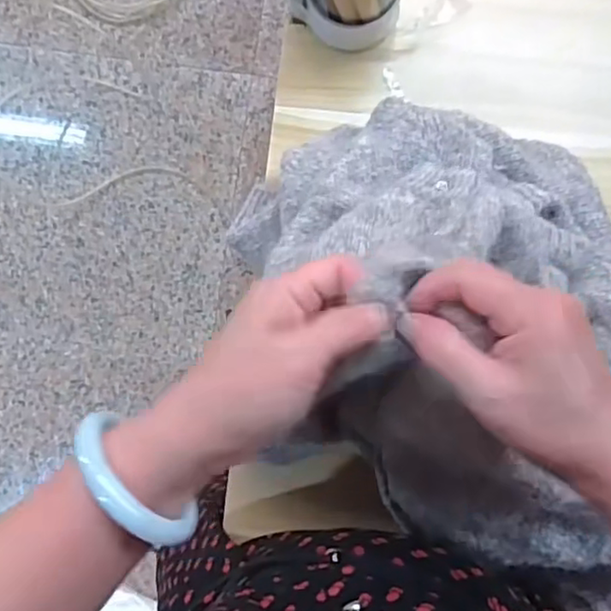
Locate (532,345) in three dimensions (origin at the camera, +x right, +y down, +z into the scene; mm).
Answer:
(95, 17, 262)

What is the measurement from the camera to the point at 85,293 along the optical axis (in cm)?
129.0

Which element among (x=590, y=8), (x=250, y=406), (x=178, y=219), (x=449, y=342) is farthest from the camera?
(x=178, y=219)

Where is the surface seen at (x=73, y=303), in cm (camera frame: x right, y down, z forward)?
(-48.5, -0.5, 129.1)

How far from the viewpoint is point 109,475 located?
0.26 meters

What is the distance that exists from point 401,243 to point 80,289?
1056mm

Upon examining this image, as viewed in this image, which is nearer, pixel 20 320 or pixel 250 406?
pixel 250 406

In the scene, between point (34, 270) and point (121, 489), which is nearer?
point (121, 489)

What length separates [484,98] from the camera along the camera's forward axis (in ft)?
1.88

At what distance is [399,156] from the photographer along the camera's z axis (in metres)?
0.46

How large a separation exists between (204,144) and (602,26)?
33.89 inches

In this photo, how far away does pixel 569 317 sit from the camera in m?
0.26

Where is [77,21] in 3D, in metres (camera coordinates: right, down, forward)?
(-0.476, -0.592, 1.282)

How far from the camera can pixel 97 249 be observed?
1.29 m

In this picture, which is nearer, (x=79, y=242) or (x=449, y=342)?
(x=449, y=342)

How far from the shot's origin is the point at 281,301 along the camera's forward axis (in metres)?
0.27

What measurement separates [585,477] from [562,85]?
0.43m

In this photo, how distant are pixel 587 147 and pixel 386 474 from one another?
1.140 ft

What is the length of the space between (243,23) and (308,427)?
40.42 inches

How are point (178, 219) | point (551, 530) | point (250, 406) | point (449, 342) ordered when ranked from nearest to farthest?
point (250, 406) → point (449, 342) → point (551, 530) → point (178, 219)

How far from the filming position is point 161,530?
0.872 ft

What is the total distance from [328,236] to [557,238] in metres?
0.19

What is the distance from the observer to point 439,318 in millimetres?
287
